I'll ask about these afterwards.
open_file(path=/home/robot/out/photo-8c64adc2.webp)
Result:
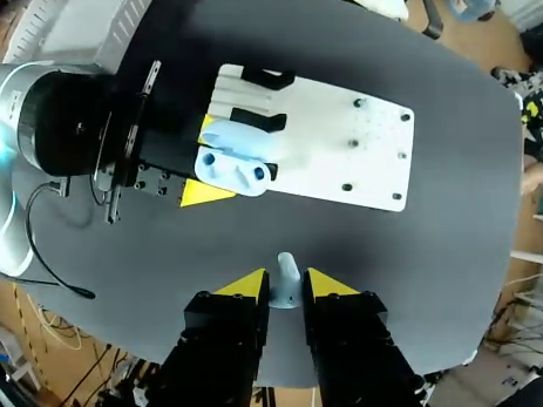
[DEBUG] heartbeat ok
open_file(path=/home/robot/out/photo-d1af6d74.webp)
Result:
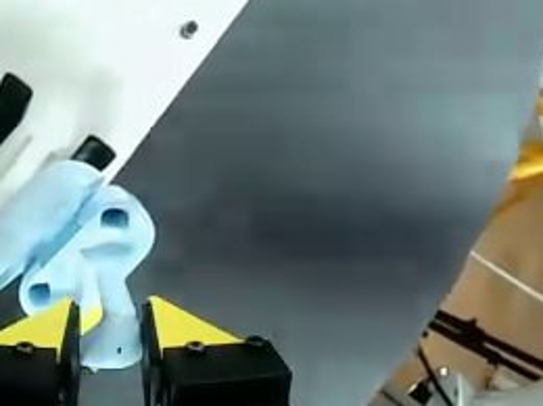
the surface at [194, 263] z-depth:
31.0 cm
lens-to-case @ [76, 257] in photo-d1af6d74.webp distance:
11.9 cm
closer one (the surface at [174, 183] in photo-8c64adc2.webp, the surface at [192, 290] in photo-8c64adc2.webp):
the surface at [174, 183] in photo-8c64adc2.webp
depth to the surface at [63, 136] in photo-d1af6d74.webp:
25.5 cm
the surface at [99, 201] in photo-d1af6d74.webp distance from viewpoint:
11.9 cm
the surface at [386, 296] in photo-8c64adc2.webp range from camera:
34.1 cm
